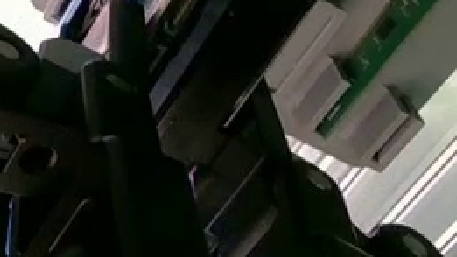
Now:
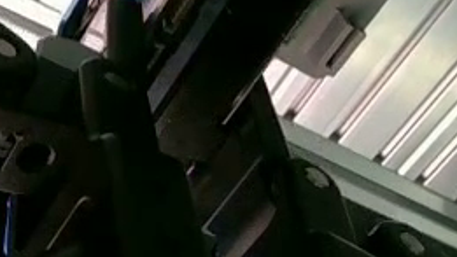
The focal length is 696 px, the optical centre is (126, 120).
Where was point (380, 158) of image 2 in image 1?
hidden
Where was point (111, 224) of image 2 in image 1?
on the gripper
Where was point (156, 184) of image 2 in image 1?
on the gripper
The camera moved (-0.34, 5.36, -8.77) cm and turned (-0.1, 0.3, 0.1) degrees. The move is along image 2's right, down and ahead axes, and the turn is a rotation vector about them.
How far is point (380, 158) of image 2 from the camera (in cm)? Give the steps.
Match in image 1: hidden, so can't triangulate
Depth by eye ≈ 51.5 cm
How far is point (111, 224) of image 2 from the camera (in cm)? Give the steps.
Match in image 1: it moves with the camera, so can't triangulate
Depth by eye ≈ 8.7 cm
